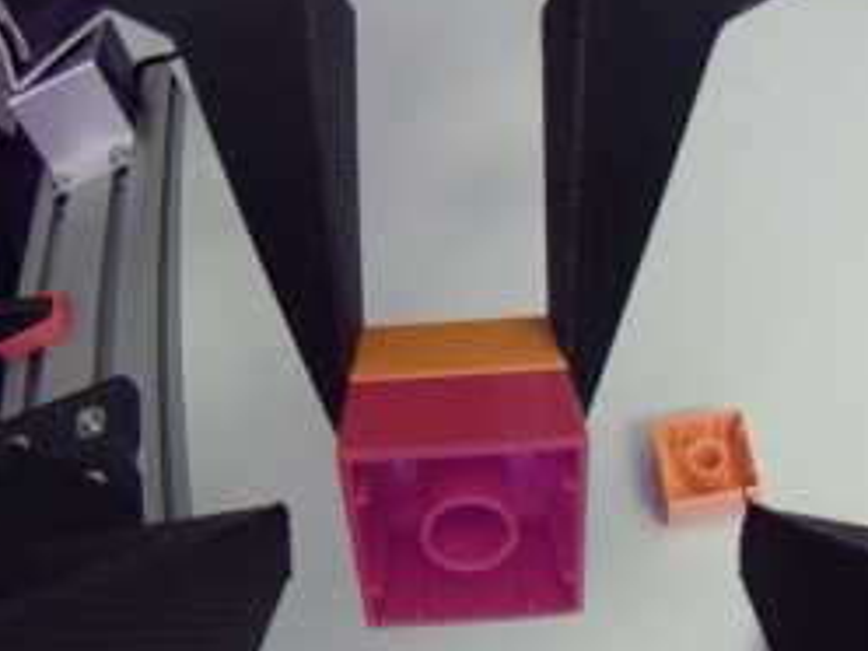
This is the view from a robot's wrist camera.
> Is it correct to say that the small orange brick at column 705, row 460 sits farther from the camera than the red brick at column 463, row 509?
Yes.
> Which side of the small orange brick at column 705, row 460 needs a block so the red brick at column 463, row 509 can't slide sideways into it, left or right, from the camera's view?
Left.
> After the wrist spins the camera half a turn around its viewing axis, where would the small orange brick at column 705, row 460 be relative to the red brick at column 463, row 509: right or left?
Left.
